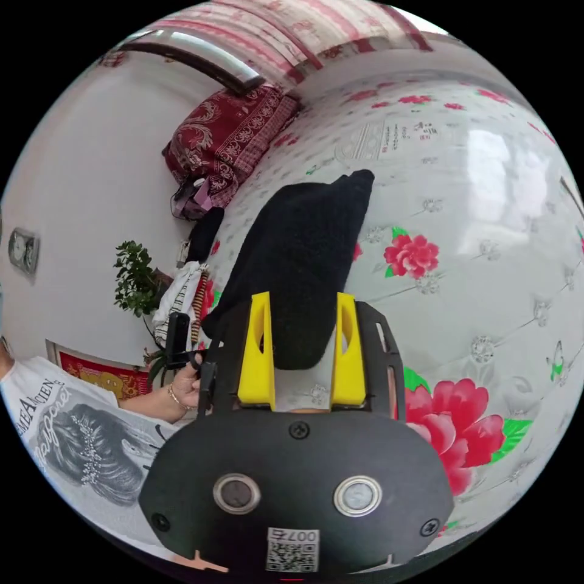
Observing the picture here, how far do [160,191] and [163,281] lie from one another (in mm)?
927

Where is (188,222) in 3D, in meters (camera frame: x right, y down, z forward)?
(-0.987, -0.739, 1.406)

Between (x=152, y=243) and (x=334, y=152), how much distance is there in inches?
61.88

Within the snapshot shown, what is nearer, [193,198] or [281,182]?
[281,182]

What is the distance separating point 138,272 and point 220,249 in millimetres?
590

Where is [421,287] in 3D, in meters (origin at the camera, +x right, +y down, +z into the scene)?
(0.222, -0.018, 0.238)

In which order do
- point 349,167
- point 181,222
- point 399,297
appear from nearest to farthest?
point 399,297 < point 349,167 < point 181,222

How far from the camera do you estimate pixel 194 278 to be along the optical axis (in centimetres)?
70.0

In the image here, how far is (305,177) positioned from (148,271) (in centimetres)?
105.5

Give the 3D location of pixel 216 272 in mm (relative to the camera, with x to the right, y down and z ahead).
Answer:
(-339, -119, 754)

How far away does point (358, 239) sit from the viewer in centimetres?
34.4

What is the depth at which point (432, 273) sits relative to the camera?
0.754 ft

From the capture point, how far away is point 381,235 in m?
0.311

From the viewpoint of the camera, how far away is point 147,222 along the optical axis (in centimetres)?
111.6

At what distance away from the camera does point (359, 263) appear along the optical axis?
328mm

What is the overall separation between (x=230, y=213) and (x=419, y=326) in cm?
106.1

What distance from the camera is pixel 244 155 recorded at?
968mm

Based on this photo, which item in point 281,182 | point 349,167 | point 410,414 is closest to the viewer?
point 410,414

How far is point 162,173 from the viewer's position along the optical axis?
1059 mm

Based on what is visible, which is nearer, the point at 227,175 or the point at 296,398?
the point at 296,398

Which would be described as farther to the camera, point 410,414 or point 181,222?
point 181,222

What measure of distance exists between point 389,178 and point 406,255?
9.15 inches

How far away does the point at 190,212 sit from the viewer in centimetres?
117.2
